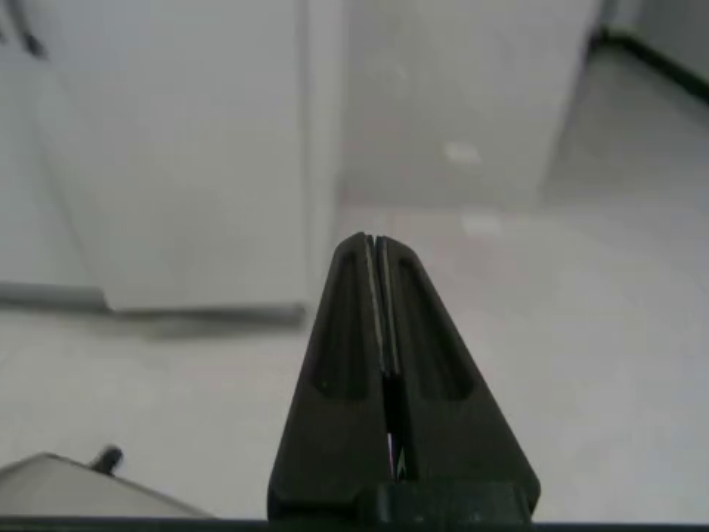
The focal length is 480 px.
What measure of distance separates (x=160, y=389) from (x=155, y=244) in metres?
0.268

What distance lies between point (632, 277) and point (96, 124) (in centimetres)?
113.5

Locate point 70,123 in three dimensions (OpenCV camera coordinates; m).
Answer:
(-0.434, -0.218, 0.726)

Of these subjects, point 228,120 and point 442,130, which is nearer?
point 228,120

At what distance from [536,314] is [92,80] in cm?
92.3

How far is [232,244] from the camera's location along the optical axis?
883 mm

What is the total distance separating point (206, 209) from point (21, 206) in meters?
0.328

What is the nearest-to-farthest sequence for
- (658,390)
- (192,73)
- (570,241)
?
(192,73), (658,390), (570,241)

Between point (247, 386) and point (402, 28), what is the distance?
89.0cm

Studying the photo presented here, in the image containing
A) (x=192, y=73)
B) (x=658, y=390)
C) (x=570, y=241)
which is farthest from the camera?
(x=570, y=241)

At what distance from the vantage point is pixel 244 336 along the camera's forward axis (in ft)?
3.214

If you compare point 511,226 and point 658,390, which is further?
point 511,226

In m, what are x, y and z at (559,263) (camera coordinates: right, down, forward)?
(0.483, -0.005, 1.169)

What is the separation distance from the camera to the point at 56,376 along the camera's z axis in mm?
910

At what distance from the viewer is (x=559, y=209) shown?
1.332m

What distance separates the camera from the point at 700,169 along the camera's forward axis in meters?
1.486

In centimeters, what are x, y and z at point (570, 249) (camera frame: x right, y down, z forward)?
(52.9, -4.1, 121.0)

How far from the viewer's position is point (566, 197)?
137.3 centimetres

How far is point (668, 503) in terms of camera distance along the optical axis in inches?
29.70

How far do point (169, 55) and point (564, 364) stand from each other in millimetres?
866

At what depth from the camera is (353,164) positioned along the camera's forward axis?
4.624 feet

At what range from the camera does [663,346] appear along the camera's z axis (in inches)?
38.70

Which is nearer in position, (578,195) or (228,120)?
(228,120)
